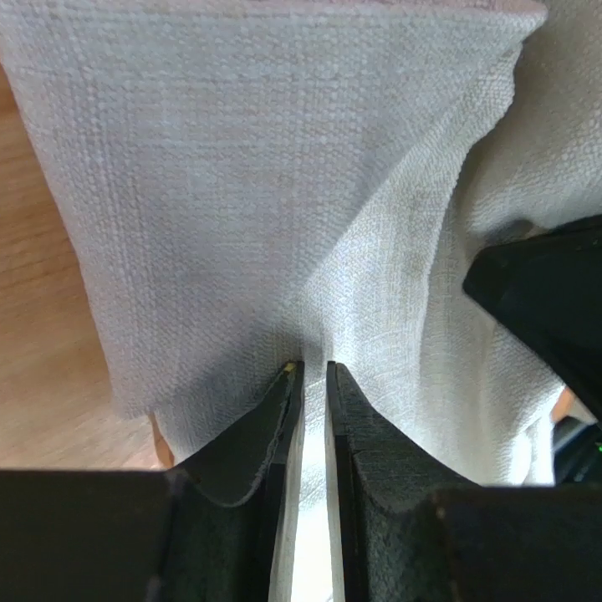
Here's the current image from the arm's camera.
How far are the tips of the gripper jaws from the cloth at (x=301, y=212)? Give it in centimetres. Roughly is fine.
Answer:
6 centimeters.
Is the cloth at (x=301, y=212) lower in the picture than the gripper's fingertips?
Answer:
No.
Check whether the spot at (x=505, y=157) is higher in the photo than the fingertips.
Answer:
Yes.
